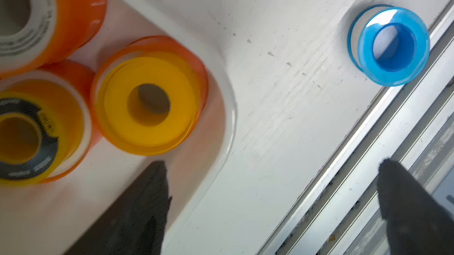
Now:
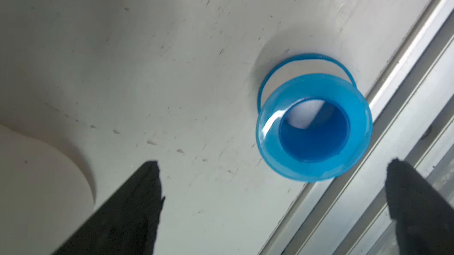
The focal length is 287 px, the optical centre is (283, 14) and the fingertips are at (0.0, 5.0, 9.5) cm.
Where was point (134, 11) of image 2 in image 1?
out of view
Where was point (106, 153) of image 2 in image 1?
[238, 56]
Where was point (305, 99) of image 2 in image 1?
[391, 24]
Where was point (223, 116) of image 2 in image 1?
[323, 41]
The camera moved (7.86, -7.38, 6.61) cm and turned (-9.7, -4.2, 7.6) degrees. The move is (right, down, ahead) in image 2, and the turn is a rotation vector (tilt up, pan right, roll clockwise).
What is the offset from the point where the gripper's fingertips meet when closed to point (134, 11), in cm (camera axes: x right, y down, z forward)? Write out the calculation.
Match in image 1: out of view, so can't triangulate
Depth ≈ 13.6 cm
Right of the camera = (x − centre x) × depth / focal length = (134 − 283) × 13.6 / 287 = -7.1 cm
Down from the camera = (y − centre y) × depth / focal length = (11 − 14) × 13.6 / 287 = -0.1 cm
From the fingertips = (right, down, depth) − fingertips = (-7.1, -0.1, 13.6) − (0.0, 5.0, 9.5) = (-7.1, -5.1, 4.1) cm
Between the fingers? no
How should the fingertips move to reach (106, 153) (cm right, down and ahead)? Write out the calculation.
Match in image 1: (238, 56)
Lens distortion: small
Without the rotation = (238, 56) rotated by (9.7, 4.2, -7.6) degrees = (262, 11)
Disparity in x = 262 − 106 = 156 px
Pixels from centre = 262 − 283 = -21 px
Depth = (focal length × move right − pixels from centre × move ahead) / disparity = (287 × 7.86 − (-21) × 6.61) / 156 = (2255.82 − (-138.81)) / 156 = 2394.63 / 156 = 15.4 cm
Right of the camera ≈ -9.6 cm
Down from the camera ≈ 7.0 cm
From the fingertips = (right, down, depth) − fingertips = (-9.6, 7.0, 15.4) − (0.0, 5.0, 9.5) = (-9.6, 2.0, 5.9) cm
Between the fingers? no
